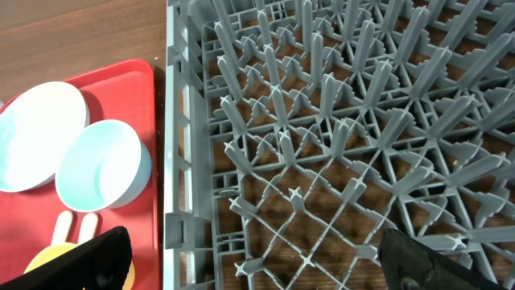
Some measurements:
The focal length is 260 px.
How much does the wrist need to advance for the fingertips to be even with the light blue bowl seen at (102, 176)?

Something like 9.4 in.

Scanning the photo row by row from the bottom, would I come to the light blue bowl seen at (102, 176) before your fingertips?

No.

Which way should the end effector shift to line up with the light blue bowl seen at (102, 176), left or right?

My answer: left.

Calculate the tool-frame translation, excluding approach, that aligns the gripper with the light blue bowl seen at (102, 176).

The gripper should go 8.5 in to the left and 4.7 in down.

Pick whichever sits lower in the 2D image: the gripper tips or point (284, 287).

Point (284, 287) is lower in the 2D image.

